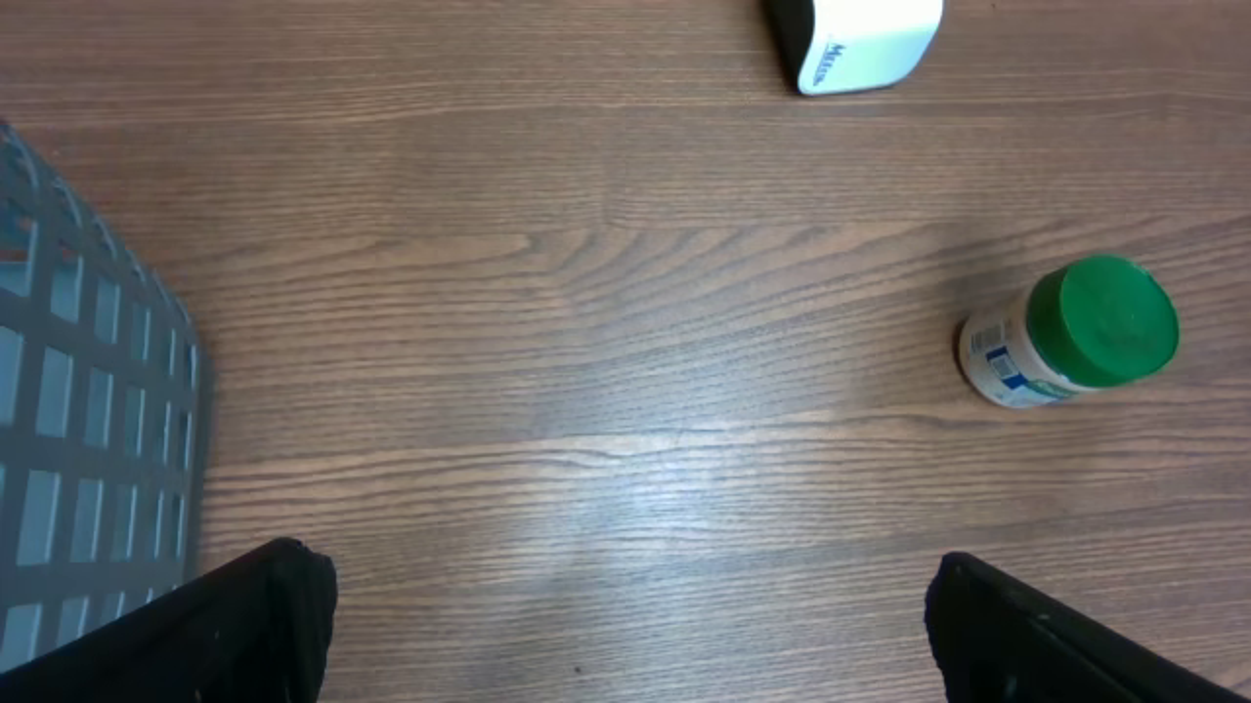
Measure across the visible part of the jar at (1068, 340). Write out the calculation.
True size ≈ 6.2 cm
Edges: (1047, 276), (1086, 393)
Size in pixels = √((1086 − 1047)² + (393 − 276)²) = 123 px
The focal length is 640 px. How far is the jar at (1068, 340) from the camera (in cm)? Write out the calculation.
Distance = focal length × true size / size in pixels = 640 × 6.2 / 123 = 32.3 cm
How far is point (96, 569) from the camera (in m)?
0.207
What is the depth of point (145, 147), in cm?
35.9
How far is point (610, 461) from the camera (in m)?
0.345
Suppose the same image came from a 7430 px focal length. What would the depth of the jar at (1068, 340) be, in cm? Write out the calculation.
Distance = focal length × true size / size in pixels = 7430 × 6.2 / 123 = 374.5 cm
